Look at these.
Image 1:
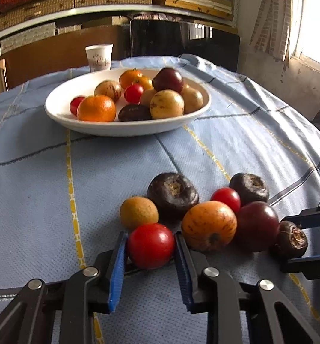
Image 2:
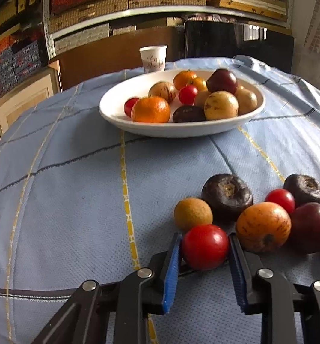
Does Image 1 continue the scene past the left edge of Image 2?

no

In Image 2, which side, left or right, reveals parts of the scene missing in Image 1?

left

